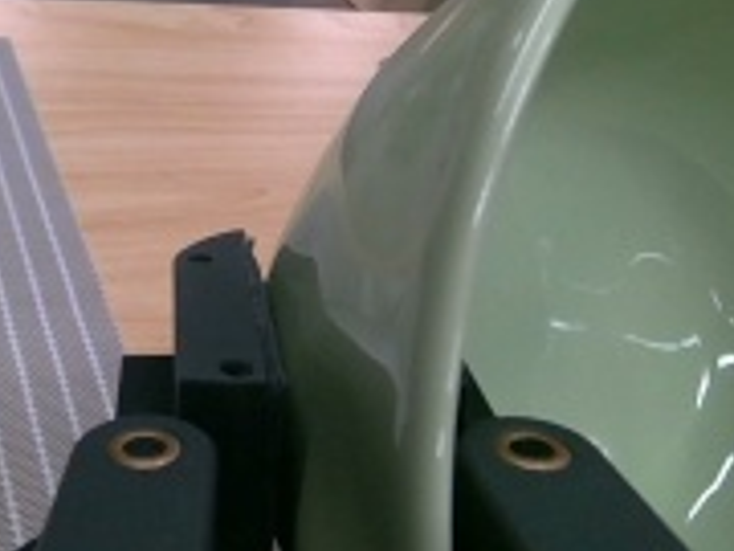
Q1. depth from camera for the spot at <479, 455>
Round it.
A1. 7 centimeters

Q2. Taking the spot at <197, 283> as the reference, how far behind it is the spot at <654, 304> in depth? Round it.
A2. 8 centimeters

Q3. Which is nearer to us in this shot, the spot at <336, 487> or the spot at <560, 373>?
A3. the spot at <336, 487>

